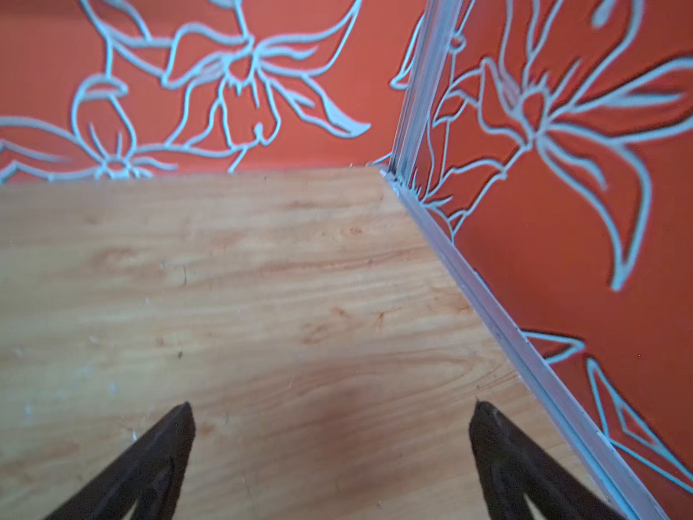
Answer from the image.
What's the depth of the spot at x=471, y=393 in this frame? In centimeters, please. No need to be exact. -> The depth is 25 cm.
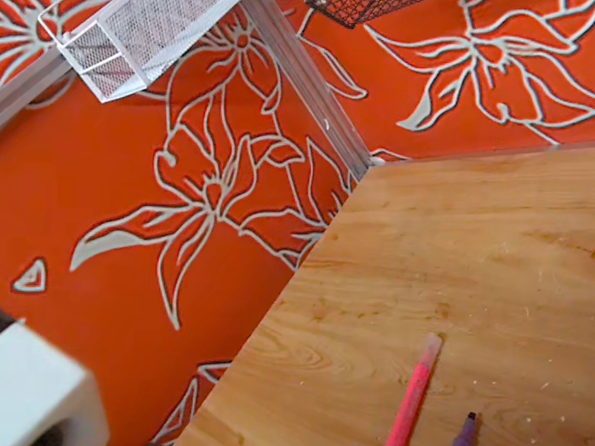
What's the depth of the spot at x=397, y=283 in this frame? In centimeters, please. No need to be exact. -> The depth is 71 cm.
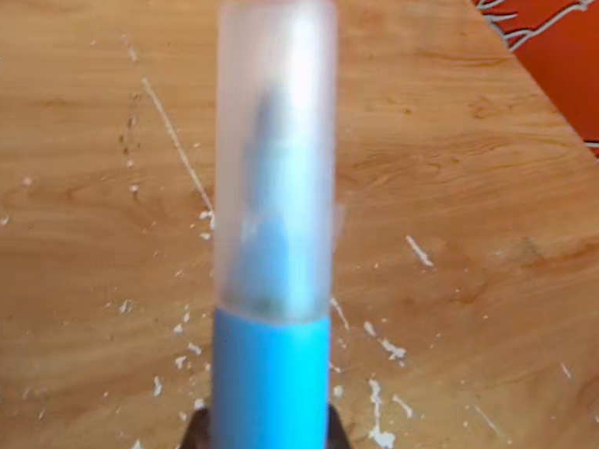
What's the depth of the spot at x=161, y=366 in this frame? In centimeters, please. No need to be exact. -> The depth is 29 cm.
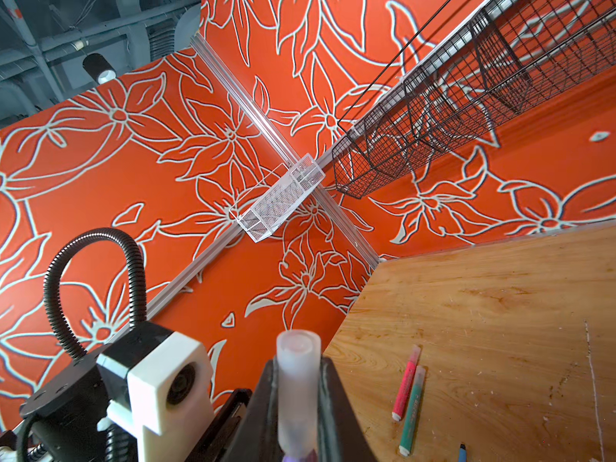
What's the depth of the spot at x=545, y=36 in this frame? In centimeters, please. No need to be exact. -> The depth is 38 cm.
